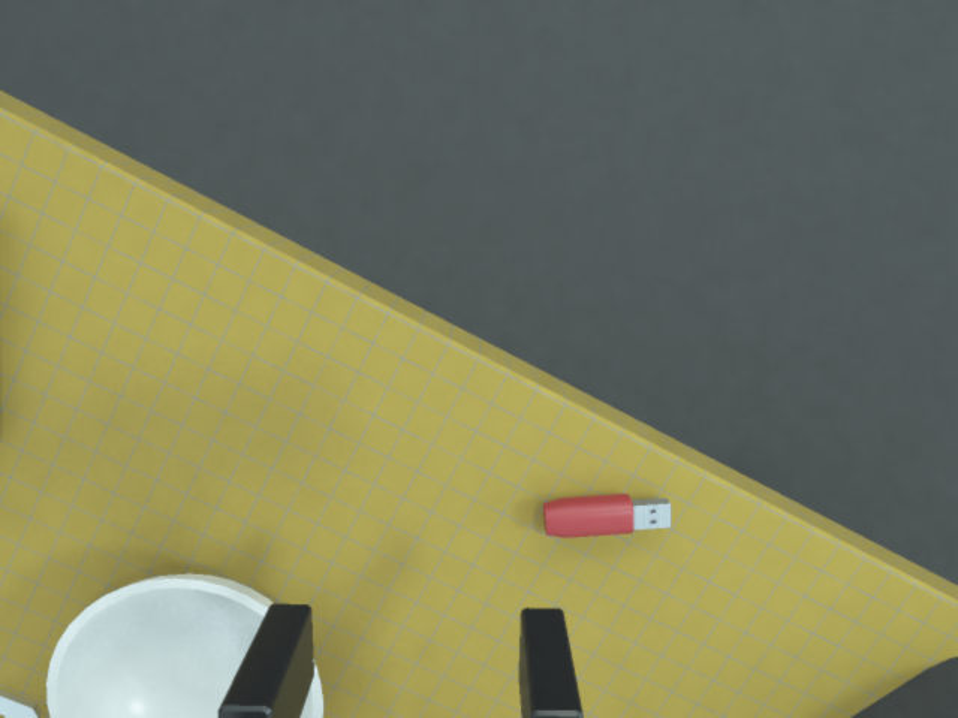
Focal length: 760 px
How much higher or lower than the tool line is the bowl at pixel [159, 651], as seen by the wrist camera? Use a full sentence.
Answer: The up/down offset of the bowl from the tool axis, in the gripper frame, is 0.073 metres down.
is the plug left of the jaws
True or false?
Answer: False.
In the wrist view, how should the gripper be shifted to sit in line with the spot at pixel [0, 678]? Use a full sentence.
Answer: Before approaching the spot at pixel [0, 678], the arm must first move 0.152 metres to the left and 0.086 metres down.
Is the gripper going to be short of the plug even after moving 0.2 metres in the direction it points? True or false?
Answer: False.
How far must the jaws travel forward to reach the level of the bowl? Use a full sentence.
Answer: To be level with the bowl, the gripper must still advance 0.105 metres.
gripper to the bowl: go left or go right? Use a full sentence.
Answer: In this image, the bowl sits on the gripper's left.
